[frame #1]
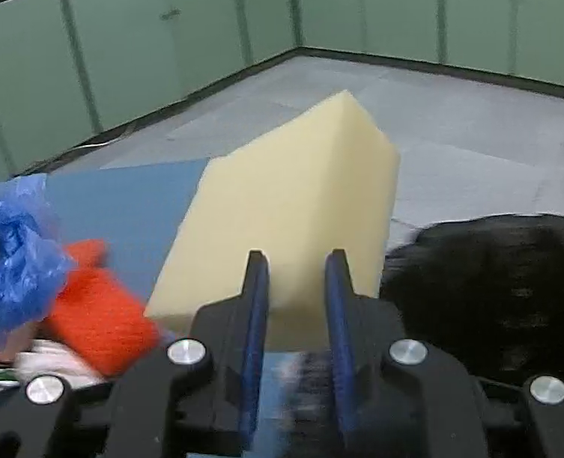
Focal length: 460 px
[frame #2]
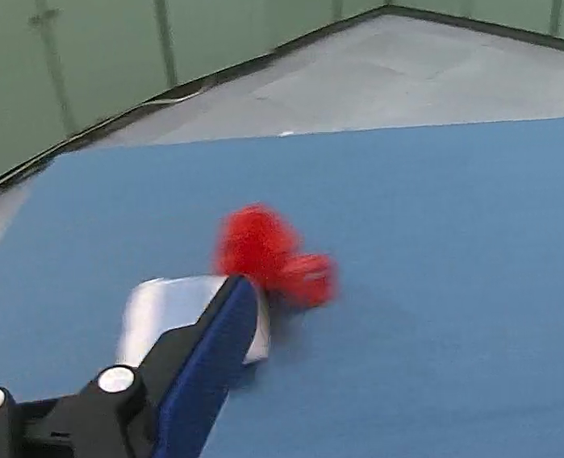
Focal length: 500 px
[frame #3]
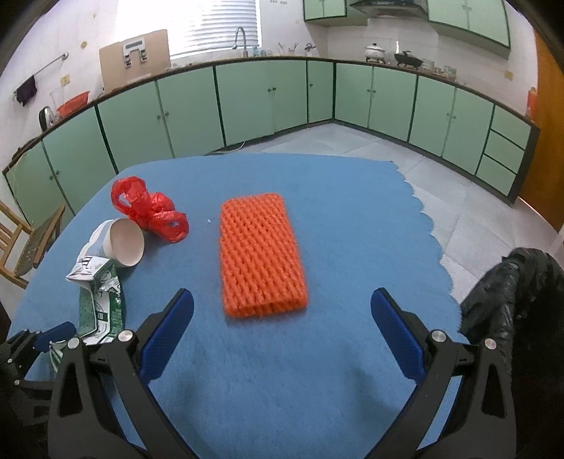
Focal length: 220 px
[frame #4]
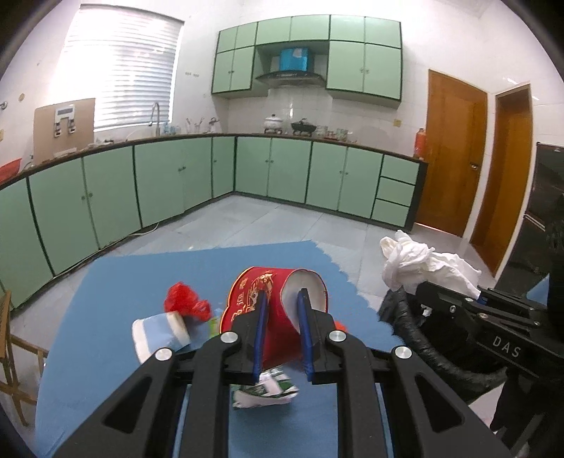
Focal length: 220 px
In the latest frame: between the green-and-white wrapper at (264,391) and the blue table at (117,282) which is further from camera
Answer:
Comparing the blue table at (117,282) and the green-and-white wrapper at (264,391), the more distant object is the blue table.
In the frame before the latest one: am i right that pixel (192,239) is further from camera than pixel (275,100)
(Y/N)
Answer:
N
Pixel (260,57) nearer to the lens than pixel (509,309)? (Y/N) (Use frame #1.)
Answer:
N
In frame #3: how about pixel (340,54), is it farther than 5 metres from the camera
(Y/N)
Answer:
N
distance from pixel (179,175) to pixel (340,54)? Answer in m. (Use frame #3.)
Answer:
The segment joining pixel (179,175) and pixel (340,54) has a length of 2.866 metres.
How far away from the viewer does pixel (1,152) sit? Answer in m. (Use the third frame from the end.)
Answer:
Relative to the camera, pixel (1,152) sits at a depth of 1.359 metres.
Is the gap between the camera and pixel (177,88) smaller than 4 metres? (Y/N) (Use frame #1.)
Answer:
Y
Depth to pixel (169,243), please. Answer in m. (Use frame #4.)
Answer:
The estimated depth of pixel (169,243) from the camera is 1.435 metres.
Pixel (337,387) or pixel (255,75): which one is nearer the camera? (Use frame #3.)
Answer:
Depth-wise, of pixel (337,387) and pixel (255,75), the nearer is pixel (337,387).
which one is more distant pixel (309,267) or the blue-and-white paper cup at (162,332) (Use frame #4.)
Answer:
For pixel (309,267) versus the blue-and-white paper cup at (162,332), the deeper object is pixel (309,267).
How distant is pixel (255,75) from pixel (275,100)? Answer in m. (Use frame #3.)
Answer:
The real-world distance between pixel (275,100) and pixel (255,75) is approximately 0.303 metres.
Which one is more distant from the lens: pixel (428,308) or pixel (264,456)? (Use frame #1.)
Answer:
Comparing pixel (428,308) with pixel (264,456), the object at greater depth is pixel (428,308).
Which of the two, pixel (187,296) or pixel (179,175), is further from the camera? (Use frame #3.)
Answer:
Of pixel (187,296) and pixel (179,175), the camera is farther from pixel (179,175).
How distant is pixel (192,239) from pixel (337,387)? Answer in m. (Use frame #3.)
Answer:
The straight-line distance between pixel (337,387) and pixel (192,239) is 0.184 metres.
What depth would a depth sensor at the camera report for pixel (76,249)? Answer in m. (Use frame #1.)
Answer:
From where the picture was taken, pixel (76,249) is about 0.407 metres away.
